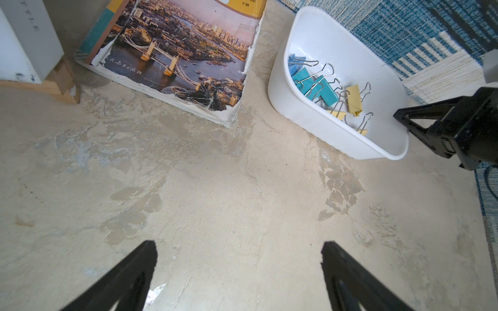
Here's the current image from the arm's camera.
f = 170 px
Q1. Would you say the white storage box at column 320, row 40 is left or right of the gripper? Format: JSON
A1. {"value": "right"}

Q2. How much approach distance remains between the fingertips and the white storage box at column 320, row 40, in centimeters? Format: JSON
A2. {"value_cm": 26.6}

